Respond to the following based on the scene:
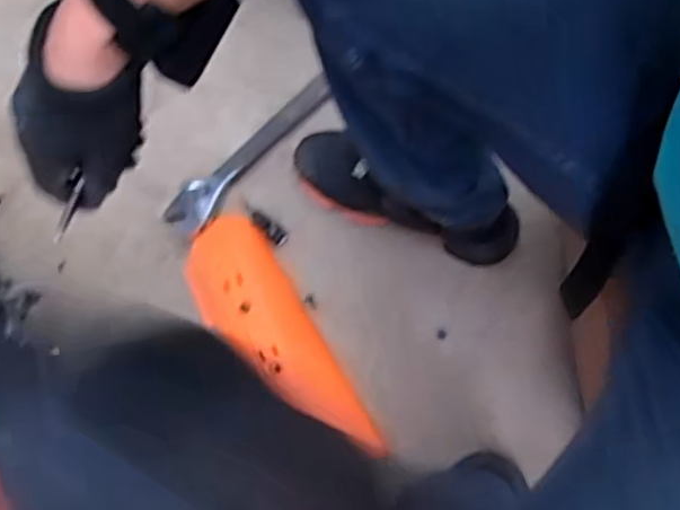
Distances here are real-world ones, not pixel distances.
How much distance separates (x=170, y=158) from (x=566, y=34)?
59.6cm

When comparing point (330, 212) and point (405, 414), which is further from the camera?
point (330, 212)

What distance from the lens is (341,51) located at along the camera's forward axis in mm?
449

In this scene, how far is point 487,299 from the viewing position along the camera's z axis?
788 millimetres

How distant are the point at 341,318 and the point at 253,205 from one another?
180mm

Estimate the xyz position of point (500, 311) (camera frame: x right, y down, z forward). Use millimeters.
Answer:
(186, 66, 787)

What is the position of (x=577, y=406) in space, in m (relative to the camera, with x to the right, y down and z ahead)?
(0.268, 0.171, 0.760)

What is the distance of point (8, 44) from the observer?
3.250 ft

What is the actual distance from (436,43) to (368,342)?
1.369 ft

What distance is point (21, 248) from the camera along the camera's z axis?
85.0 centimetres

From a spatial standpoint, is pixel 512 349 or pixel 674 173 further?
pixel 512 349

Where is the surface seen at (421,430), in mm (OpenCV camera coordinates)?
(88, 189, 740)

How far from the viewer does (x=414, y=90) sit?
458 millimetres

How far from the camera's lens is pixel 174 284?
0.828m

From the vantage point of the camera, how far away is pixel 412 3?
15.45 inches

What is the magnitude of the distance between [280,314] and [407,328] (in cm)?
14.6

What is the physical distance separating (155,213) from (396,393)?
14.63 inches

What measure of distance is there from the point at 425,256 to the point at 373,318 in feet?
0.318

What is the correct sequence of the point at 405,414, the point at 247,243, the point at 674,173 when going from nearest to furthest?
the point at 674,173 < the point at 405,414 < the point at 247,243

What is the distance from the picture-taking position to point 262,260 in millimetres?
820

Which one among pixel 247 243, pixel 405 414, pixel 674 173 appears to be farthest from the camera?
pixel 247 243

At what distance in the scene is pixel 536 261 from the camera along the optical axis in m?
0.794
